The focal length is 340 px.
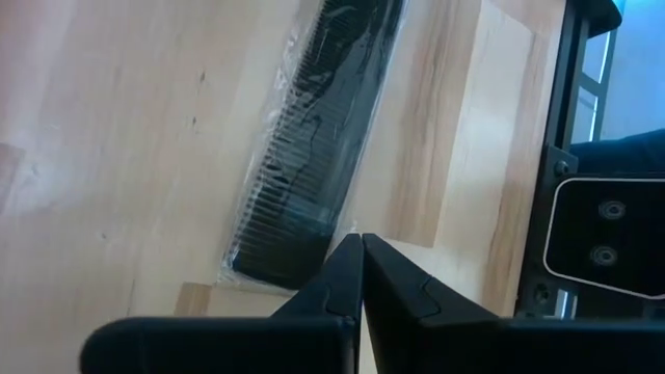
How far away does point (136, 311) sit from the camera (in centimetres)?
9.2

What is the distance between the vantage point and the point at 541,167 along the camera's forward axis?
0.163 m

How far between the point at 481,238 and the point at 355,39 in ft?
0.323

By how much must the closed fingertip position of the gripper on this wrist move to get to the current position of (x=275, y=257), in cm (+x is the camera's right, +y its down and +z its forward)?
(-2.9, 0.2, -0.1)

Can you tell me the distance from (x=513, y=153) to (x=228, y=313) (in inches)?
5.51

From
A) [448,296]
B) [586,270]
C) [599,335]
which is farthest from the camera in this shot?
[586,270]

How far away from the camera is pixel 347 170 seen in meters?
0.120

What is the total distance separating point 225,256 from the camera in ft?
0.336

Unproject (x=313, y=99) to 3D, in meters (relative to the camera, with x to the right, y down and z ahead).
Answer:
(-0.007, -0.031, 0.114)

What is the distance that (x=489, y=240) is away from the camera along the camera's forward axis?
0.150m

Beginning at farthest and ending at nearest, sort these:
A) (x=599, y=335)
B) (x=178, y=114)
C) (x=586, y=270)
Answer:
1. (x=586, y=270)
2. (x=178, y=114)
3. (x=599, y=335)

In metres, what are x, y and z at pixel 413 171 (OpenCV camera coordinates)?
(0.031, -0.007, 0.132)

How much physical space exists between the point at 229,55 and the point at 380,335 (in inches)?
3.56

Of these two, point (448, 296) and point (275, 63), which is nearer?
point (448, 296)

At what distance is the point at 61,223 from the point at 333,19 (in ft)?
0.337

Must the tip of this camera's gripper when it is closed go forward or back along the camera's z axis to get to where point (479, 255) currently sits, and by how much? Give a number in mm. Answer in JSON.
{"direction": "forward", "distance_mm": 38}

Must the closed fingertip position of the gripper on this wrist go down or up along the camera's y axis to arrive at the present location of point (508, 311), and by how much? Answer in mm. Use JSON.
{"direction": "down", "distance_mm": 37}

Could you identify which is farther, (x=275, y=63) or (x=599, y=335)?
(x=275, y=63)

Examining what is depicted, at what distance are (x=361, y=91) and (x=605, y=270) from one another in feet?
0.363

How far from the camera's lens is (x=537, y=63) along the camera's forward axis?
164mm

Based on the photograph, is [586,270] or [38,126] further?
[586,270]

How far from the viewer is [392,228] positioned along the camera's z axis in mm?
128

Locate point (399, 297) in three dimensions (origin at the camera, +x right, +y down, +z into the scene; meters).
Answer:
(0.013, 0.021, 0.066)

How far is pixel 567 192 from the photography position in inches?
5.53

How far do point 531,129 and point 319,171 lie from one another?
114 millimetres

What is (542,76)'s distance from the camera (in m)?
0.166

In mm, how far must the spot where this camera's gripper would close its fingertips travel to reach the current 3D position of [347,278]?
38
